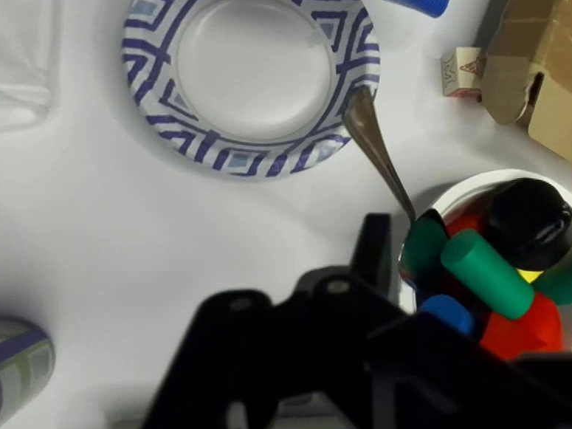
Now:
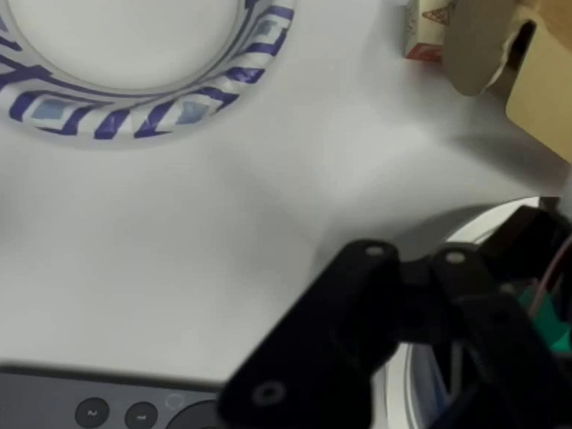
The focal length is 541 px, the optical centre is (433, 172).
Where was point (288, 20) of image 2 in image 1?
[377, 82]
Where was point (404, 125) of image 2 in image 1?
[448, 145]
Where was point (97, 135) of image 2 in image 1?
[267, 174]
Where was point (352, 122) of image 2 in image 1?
[414, 146]
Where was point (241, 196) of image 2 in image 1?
[347, 205]
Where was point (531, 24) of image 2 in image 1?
[540, 74]
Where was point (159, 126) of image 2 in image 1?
[306, 164]
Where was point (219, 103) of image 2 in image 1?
[341, 144]
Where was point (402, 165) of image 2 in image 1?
[450, 172]
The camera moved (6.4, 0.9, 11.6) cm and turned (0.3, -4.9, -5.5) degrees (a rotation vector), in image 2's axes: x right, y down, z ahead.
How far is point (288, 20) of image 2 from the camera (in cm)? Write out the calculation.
In image 1: (377, 82)
Lens distortion: small
With the camera's turn undone = (377, 82) rotated by (-0.3, 4.9, 5.5) degrees = (432, 83)
Disparity in x = 432 - 288 = 144 px
Pixels from centre = 432 - 433 = -1 px
Depth = (focal length * move right - pixels from centre * move ahead) / disparity = (541 * 6.4 - (-1) * 11.6) / 144 = (3462.4 - (-11.6)) / 144 = 3474 / 144 = 24.1 cm
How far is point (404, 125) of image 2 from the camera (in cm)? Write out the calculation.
In image 1: (448, 145)
Lens distortion: small
With the camera's turn undone = (448, 145) rotated by (-0.3, 4.9, 5.5) degrees = (497, 151)
Disparity in x = 497 - 404 = 93 px
Pixels from centre = 497 - 433 = 64 px
Depth = (focal length * move right - pixels from centre * move ahead) / disparity = (541 * 6.4 - 64 * 11.6) / 93 = (3462.4 - 742.4) / 93 = 2720 / 93 = 29.2 cm
